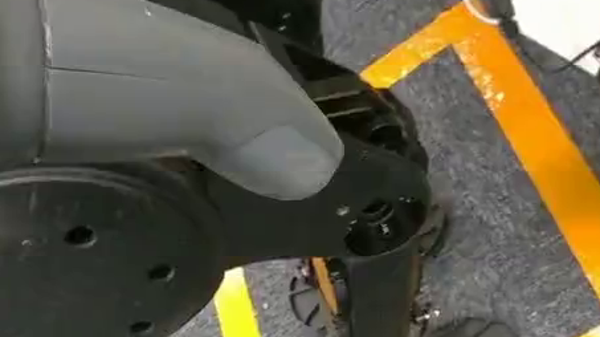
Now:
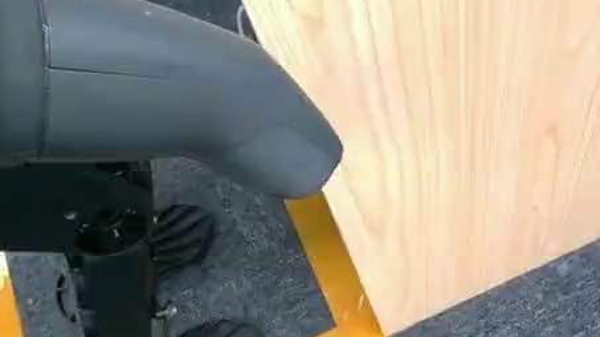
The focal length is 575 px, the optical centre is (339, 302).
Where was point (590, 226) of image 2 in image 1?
out of view
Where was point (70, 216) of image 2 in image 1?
[342, 212]
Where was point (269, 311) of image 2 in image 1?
[523, 305]
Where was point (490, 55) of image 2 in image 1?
out of view
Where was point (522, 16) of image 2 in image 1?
out of view
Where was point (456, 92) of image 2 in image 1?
out of view
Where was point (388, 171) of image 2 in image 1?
out of view
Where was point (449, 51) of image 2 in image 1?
out of view
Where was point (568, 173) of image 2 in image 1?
out of view
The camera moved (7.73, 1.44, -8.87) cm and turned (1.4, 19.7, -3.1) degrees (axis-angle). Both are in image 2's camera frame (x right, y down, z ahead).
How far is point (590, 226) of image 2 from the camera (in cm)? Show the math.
In image 1: out of view, so can't triangulate
Depth: about 74.5 cm
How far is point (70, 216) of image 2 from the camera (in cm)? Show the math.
In image 1: (342, 212)
Lens distortion: small
Without the rotation = (342, 212) rotated by (-1.4, -19.7, 3.1) degrees = (142, 216)
Disparity in x = 142 - 70 = 72 px
Pixels from centre = 142 - 339 = -197 px
Depth = (focal length * move right - pixels from centre * move ahead) / disparity = (575 * 7.73 - (-197) * (-8.87)) / 72 = (4444.75 - 1747.39) / 72 = 2697.36 / 72 = 37.5 cm
